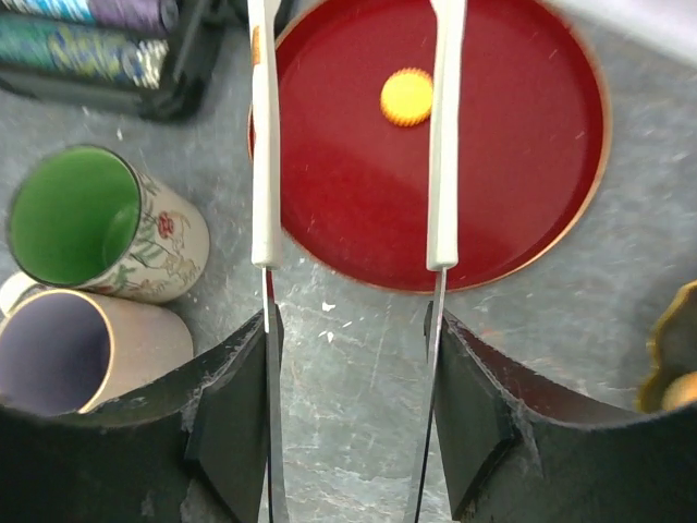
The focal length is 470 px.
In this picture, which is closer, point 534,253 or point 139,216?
point 139,216

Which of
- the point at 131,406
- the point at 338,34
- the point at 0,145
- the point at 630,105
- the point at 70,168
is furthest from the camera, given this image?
the point at 0,145

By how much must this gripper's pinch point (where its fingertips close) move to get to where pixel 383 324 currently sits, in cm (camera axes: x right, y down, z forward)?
(2.8, 3.5, 24.2)

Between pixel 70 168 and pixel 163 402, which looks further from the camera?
pixel 70 168

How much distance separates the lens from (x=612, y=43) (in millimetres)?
413

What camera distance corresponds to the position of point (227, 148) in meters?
0.442

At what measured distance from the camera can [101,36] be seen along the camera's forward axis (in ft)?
1.337

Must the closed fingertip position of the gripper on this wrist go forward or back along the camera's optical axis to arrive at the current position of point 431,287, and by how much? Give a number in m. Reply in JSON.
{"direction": "forward", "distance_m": 0.224}

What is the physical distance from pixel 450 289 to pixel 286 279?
13.9 cm

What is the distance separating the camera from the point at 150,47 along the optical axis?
1.314 ft

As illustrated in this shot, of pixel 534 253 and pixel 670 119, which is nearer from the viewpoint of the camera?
pixel 534 253

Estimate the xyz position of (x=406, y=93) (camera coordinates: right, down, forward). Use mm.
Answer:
(51, -147, 411)

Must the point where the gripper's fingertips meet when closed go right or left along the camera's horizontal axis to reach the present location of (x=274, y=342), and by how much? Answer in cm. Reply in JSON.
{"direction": "left", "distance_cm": 2.2}

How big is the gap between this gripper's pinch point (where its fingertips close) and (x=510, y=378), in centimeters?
6.8

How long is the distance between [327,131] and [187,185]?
0.456 ft

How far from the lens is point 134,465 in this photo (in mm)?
53

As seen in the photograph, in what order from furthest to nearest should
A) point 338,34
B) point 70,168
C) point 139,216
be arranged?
point 338,34 > point 70,168 > point 139,216

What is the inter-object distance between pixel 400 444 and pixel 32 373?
271mm

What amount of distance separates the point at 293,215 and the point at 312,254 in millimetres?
51

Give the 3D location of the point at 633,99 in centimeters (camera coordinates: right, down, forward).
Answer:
(24.7, -14.0, 40.0)

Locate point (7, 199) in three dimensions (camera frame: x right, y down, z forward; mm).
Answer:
(-332, -60, 463)

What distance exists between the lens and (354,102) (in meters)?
0.431

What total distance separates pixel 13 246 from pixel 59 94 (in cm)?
18.5

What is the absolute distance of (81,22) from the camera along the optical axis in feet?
1.376

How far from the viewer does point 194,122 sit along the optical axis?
452 mm

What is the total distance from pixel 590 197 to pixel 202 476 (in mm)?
368

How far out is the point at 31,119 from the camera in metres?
0.478
